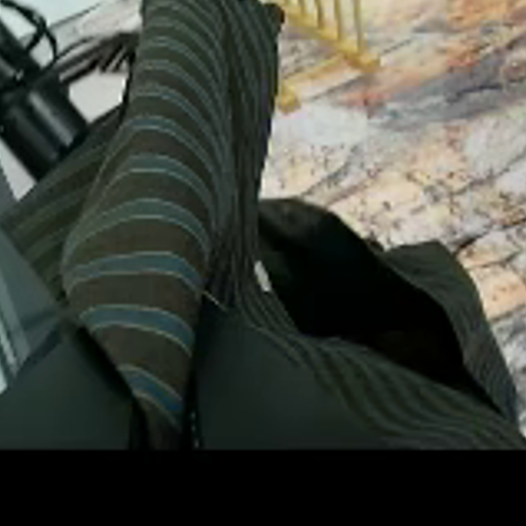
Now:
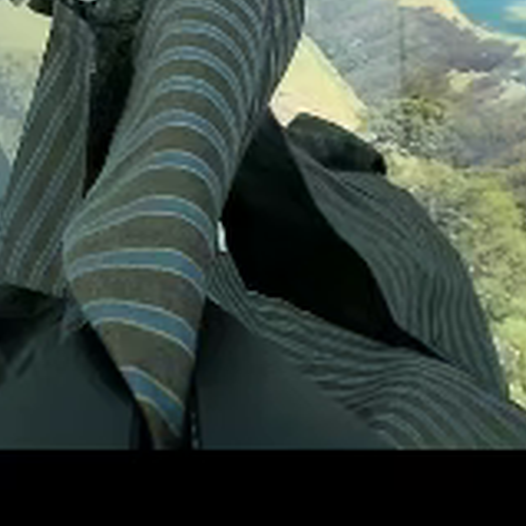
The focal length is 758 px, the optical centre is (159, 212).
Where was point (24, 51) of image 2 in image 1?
hidden
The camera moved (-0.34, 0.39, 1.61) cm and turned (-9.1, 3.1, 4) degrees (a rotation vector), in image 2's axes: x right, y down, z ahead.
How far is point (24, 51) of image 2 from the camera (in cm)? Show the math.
Same point in image 1: hidden, so can't triangulate
Depth by eye ~ 77.3 cm
